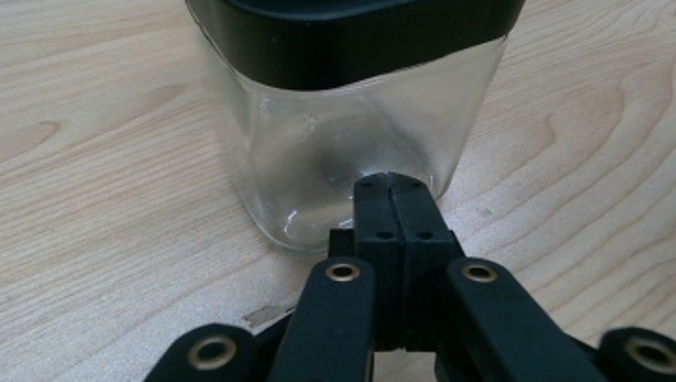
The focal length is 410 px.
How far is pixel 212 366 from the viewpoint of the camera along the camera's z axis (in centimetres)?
5.6

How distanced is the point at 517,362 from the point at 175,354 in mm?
47

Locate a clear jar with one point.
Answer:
(341, 120)

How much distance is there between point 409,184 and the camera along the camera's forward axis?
0.121 m

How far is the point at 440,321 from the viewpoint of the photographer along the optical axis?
0.260ft

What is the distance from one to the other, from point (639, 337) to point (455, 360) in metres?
0.028

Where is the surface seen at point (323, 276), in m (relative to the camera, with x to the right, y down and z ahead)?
(-0.003, 0.015, 0.073)

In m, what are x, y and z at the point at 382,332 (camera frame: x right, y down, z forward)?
(0.009, 0.029, 0.085)

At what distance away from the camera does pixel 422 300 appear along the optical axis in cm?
8.3

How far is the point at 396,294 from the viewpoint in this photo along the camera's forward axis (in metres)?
0.084

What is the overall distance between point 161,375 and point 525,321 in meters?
0.052

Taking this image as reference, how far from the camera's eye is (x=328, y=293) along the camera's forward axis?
0.225ft

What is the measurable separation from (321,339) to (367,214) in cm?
4.0

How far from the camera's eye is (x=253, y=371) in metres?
0.058

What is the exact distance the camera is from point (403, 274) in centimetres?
8.3
